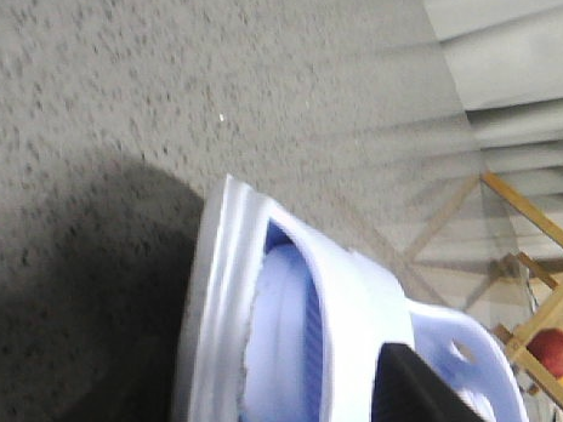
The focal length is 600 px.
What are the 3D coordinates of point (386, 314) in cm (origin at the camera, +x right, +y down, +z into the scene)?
(3.1, 3.1, 17.6)

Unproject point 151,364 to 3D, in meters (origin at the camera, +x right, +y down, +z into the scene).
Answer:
(-0.021, 0.025, 0.097)

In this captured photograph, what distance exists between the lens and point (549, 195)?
43.56 inches

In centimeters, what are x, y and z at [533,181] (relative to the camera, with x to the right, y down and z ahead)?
(44.2, -5.2, 106.0)

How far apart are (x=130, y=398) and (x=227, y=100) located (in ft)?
0.573

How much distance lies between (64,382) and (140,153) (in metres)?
0.074

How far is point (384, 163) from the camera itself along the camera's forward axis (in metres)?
0.441

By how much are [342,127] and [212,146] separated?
15.2 centimetres

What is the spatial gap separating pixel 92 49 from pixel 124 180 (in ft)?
0.131

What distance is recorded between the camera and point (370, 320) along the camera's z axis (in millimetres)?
164

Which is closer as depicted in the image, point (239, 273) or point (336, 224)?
point (239, 273)

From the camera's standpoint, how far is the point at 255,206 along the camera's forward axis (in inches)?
5.42

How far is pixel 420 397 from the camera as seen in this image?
0.092m

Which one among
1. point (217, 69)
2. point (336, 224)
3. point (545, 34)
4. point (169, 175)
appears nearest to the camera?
point (169, 175)

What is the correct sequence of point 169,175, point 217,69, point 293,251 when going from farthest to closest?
point 217,69
point 169,175
point 293,251

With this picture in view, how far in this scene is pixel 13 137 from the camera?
150 millimetres

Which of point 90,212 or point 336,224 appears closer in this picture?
point 90,212

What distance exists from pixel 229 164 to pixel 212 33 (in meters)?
0.053

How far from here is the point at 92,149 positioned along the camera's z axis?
17.4cm

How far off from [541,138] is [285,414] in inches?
34.05

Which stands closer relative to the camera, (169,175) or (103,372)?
(103,372)

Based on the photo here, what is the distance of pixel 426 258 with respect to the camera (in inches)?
21.03

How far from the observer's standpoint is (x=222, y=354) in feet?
0.385
